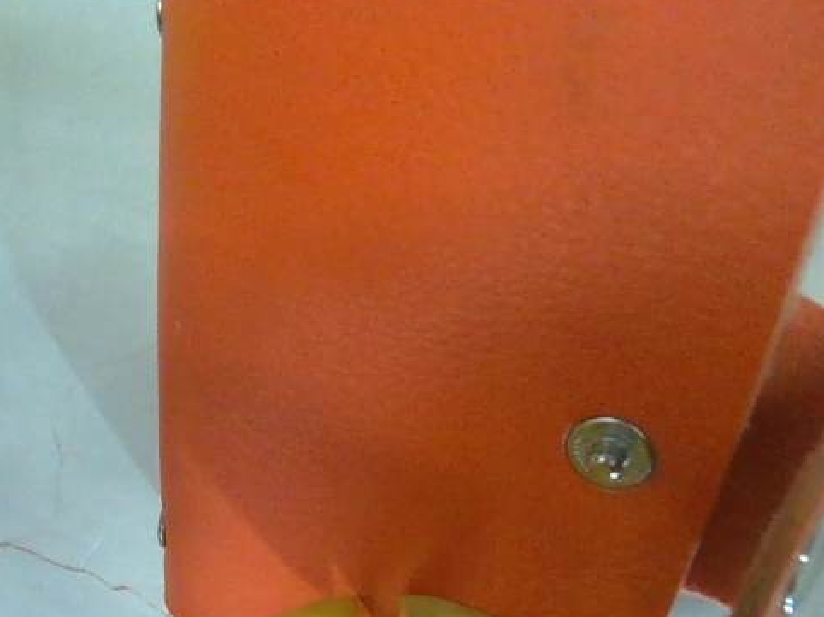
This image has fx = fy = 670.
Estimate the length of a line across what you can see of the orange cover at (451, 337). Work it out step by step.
Real size ≈ 7.3 cm
Edge pixels: (161, 337), (775, 337)
Size in the image = 775 − 161 = 614 px
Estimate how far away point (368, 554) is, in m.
0.088
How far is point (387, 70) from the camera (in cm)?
6.6
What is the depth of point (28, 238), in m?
0.118
